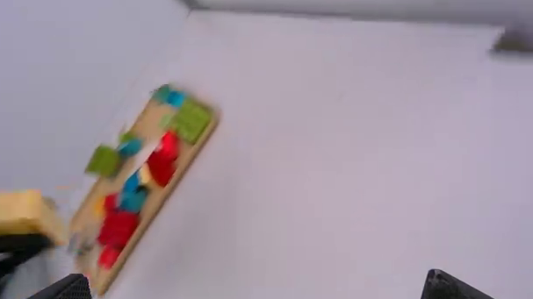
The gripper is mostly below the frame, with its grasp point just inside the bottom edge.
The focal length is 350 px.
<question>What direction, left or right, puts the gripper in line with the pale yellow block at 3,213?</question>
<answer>Left.</answer>
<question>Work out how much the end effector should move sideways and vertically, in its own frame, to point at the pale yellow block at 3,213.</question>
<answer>Left by 151 mm; down by 42 mm.</answer>
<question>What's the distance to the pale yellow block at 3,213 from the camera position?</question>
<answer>204 mm.</answer>
